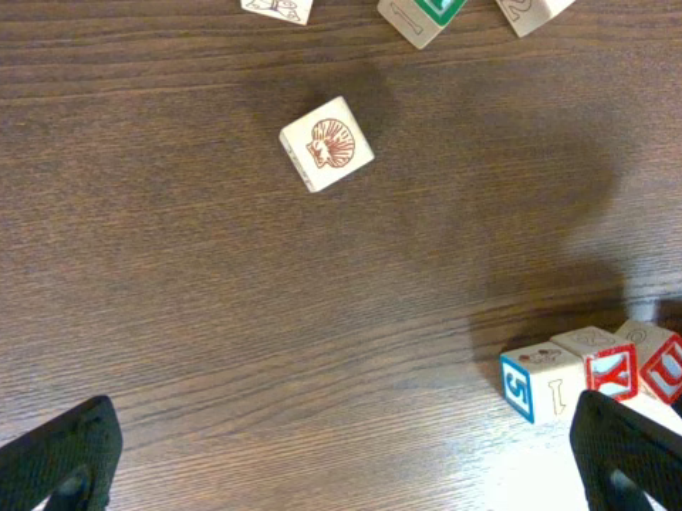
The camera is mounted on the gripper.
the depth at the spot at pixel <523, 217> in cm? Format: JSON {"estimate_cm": 24.9}
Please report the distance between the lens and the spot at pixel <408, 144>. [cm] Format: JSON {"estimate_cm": 23.4}
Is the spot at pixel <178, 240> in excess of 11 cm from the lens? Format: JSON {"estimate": true}
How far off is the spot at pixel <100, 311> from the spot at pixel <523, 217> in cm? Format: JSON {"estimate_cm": 22.0}
